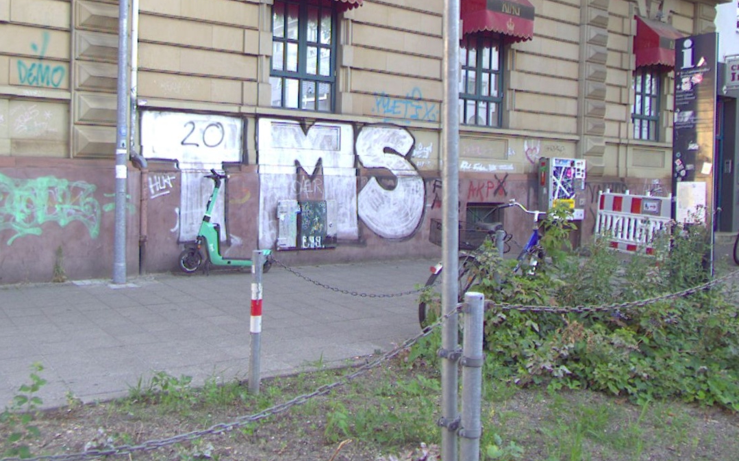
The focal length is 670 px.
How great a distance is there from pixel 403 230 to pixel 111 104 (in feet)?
15.8

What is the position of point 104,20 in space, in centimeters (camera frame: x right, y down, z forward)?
(-293, -224, 704)

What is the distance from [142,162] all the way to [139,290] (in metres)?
1.69

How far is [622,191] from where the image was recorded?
11997mm

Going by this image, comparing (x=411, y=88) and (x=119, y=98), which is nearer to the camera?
(x=119, y=98)

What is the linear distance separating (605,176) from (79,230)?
990 centimetres

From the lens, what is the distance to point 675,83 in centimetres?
737

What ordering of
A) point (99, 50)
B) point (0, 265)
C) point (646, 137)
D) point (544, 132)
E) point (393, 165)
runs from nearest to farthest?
point (0, 265), point (99, 50), point (393, 165), point (544, 132), point (646, 137)

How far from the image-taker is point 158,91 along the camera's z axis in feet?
25.2

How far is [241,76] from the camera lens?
8393mm

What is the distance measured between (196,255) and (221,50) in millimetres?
2490

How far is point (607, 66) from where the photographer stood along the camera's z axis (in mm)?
13439

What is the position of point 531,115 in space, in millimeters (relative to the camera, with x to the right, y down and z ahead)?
(2775, -1932, 12148)

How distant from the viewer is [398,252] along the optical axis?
10230 mm

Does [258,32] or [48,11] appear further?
[258,32]

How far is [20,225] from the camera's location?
6.65 meters

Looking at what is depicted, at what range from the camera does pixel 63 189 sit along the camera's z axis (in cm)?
691

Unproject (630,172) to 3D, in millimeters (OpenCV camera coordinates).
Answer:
(5006, -1119, 13952)

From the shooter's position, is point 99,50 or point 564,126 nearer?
point 99,50

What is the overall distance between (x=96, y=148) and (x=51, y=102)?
68 cm

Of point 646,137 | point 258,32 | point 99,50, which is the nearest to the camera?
point 99,50

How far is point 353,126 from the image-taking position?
9751mm

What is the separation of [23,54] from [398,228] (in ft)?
18.6
